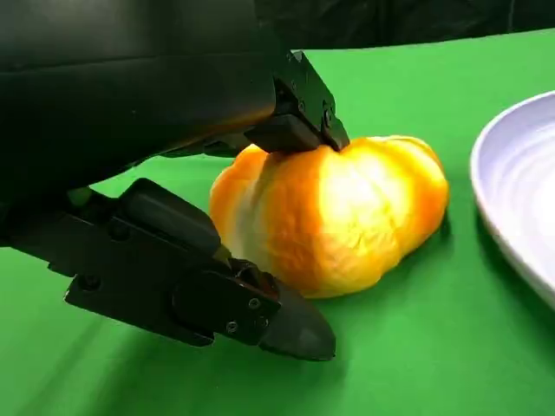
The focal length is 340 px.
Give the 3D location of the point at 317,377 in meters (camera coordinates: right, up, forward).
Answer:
(0.012, -0.056, 0.113)

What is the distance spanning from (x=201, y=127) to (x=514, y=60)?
34.5 cm

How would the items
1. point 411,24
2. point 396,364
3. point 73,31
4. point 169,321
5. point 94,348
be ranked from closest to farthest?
point 73,31 → point 169,321 → point 396,364 → point 94,348 → point 411,24

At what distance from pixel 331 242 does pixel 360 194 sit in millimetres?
20

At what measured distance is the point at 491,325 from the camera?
4.55 inches

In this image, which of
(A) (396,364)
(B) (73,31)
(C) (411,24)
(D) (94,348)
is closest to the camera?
(B) (73,31)

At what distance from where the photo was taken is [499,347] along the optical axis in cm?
10.9

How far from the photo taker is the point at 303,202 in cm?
11.5

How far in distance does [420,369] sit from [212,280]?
0.244ft

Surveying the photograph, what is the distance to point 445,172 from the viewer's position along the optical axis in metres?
0.189

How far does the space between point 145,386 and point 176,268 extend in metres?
0.067

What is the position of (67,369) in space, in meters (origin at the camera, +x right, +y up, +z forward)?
(-0.084, -0.063, 0.132)

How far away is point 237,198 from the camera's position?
14.0 cm

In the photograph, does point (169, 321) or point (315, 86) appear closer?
point (169, 321)

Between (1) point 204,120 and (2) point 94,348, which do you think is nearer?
(1) point 204,120

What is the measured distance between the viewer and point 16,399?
0.126 metres

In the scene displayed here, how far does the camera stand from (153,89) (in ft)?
0.205

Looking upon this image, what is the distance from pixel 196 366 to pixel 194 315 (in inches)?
1.97

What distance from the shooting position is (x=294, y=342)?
9.7 centimetres

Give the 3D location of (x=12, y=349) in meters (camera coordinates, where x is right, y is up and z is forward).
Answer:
(-0.115, -0.060, 0.144)

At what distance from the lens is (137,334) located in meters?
0.140

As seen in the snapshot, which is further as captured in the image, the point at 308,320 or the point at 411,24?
the point at 411,24

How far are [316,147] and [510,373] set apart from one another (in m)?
0.095
